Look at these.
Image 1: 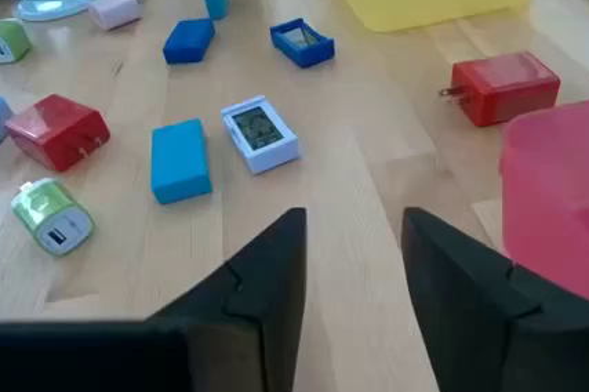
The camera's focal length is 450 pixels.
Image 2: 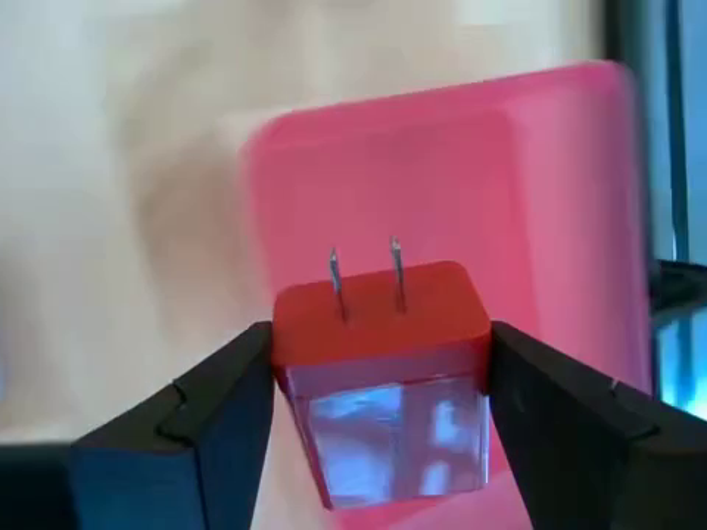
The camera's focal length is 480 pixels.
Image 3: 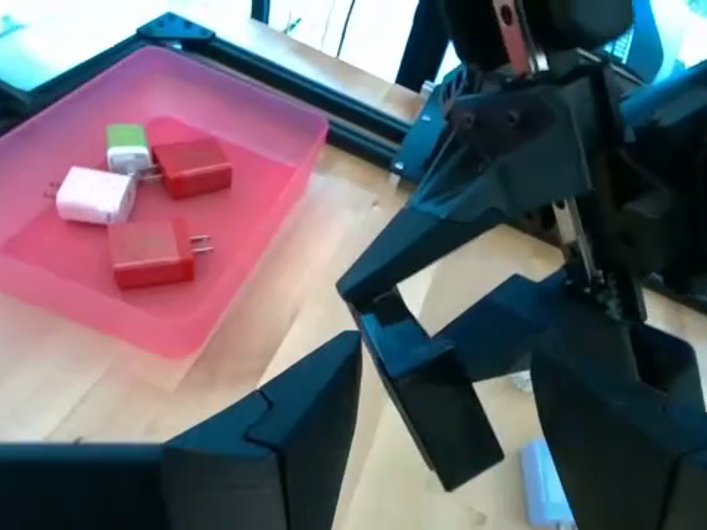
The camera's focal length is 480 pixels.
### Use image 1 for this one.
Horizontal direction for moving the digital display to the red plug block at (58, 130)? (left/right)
left

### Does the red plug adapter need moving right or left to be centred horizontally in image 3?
right

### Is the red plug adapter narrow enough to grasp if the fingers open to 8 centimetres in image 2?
yes

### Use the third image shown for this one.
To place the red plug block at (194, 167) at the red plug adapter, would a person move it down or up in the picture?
down

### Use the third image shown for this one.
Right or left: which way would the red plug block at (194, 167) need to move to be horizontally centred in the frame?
right

